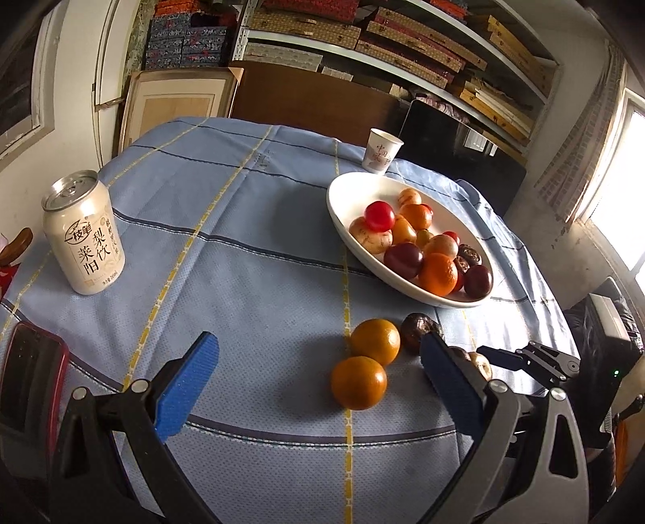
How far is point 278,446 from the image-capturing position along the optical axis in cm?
12.4

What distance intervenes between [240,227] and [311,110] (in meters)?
1.101

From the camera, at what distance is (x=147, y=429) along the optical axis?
45 millimetres

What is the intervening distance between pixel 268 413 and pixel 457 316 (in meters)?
0.229

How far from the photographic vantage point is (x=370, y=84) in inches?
41.16

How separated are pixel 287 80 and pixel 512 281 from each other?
122.4 centimetres

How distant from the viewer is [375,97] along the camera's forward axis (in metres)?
1.023

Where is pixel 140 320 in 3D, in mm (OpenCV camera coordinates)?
(-136, 42, 151)

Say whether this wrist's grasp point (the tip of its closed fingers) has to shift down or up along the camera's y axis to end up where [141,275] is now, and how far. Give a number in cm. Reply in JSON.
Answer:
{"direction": "up", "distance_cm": 2.7}

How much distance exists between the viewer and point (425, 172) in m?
0.582

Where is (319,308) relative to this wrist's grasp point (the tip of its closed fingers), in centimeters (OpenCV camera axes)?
(0.1, 0.2, 8.0)

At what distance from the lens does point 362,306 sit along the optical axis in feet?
0.735

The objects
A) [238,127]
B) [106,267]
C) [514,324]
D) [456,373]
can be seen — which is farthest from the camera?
[238,127]

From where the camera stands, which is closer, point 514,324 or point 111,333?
point 111,333

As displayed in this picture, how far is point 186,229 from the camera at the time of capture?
22.6 centimetres

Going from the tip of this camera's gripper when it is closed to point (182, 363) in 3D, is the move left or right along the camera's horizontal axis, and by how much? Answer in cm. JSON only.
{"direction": "left", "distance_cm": 5.2}

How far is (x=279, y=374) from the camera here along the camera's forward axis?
0.528ft

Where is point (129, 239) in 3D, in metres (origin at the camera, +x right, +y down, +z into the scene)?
(-0.190, -0.027, 0.194)

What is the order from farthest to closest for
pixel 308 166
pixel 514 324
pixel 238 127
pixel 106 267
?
pixel 238 127 → pixel 308 166 → pixel 514 324 → pixel 106 267

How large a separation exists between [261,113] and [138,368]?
4.129ft

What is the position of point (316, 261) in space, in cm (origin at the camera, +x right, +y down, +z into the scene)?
(-0.3, -0.4, 24.8)

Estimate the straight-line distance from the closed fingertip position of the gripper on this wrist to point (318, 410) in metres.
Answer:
0.067

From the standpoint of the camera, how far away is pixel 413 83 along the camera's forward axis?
3.373 feet

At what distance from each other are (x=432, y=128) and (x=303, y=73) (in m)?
0.704

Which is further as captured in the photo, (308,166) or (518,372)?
(308,166)

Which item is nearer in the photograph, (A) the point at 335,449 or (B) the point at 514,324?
(A) the point at 335,449

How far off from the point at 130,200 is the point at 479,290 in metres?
0.421
